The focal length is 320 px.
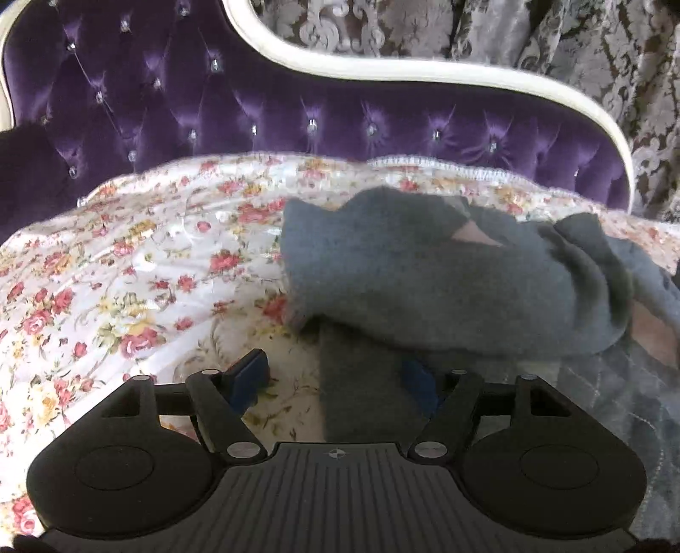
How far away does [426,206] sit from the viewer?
10.66 inches

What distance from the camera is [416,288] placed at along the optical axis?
15.9cm

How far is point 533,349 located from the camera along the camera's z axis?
146 millimetres

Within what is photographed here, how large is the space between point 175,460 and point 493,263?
208 mm

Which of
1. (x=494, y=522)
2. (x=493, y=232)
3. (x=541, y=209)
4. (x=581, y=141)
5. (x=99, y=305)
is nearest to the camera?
(x=494, y=522)

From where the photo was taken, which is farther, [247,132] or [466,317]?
[247,132]

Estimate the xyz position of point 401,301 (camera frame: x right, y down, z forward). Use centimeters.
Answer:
(3.1, 0.8, 14.9)

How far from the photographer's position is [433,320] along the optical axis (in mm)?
150

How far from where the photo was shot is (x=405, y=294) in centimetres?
15.2

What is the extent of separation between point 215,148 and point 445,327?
1.392ft

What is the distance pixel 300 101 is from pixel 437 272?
36.4 centimetres

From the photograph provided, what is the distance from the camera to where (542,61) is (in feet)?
1.069

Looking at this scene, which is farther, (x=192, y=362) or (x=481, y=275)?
(x=481, y=275)

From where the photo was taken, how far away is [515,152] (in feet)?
1.320

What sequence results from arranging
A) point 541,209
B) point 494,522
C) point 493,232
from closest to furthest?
point 494,522, point 493,232, point 541,209

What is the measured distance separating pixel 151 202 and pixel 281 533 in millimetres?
343

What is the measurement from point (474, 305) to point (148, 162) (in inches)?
18.92

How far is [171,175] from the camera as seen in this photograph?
33.9 centimetres

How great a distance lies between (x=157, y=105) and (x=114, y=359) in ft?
1.350

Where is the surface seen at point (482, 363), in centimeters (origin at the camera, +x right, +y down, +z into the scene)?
(7.1, 3.9, 14.0)

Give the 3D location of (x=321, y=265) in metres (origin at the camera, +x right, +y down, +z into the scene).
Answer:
(-0.008, -0.009, 0.164)

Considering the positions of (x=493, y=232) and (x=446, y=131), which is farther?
(x=446, y=131)

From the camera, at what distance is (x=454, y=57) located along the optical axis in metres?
0.377
